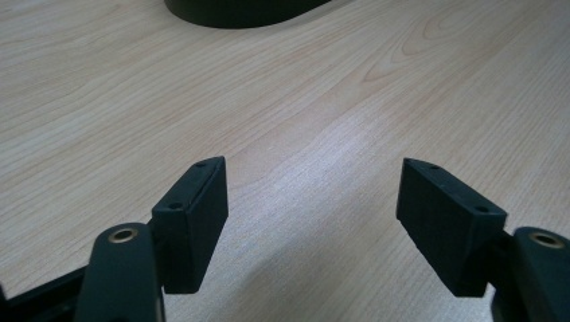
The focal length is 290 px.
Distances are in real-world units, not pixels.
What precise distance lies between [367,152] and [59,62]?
22.6 centimetres

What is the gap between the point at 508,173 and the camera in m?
0.149

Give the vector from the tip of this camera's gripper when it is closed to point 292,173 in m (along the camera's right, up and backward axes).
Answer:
(-0.006, 0.001, -0.037)

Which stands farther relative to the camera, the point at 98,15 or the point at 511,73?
the point at 98,15

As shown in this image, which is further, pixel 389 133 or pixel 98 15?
pixel 98 15

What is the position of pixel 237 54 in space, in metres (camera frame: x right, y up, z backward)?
(-0.036, 0.080, -0.216)

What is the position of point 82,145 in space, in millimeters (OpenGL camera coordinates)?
(-114, 9, -163)

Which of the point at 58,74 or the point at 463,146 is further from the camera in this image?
the point at 58,74

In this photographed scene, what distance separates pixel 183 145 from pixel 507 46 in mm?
243

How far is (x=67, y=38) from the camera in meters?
0.231

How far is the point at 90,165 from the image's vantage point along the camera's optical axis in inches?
6.07

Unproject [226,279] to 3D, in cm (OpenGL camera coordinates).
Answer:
(-2.4, -4.9, -11.9)

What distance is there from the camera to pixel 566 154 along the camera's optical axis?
0.511 feet

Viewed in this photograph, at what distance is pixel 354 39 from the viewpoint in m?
0.226

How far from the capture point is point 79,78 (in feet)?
0.655

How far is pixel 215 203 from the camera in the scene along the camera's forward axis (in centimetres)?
8.8

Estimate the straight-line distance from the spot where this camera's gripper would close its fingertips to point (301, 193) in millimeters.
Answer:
31

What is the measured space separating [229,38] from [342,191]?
0.158 meters

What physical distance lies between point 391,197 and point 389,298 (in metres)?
0.047

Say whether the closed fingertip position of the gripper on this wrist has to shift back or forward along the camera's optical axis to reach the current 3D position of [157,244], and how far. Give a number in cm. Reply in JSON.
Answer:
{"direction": "back", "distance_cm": 4.6}

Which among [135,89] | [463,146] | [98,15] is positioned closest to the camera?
[463,146]

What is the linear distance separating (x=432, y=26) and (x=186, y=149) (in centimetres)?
21.7

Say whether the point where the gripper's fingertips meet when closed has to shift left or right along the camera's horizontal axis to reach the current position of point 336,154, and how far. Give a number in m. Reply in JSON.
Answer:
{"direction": "right", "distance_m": 0.018}

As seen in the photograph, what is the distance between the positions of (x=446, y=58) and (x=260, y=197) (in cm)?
17.3

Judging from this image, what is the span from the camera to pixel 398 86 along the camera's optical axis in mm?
192

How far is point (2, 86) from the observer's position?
7.68 inches

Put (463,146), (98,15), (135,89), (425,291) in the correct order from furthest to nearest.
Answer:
(98,15), (135,89), (463,146), (425,291)
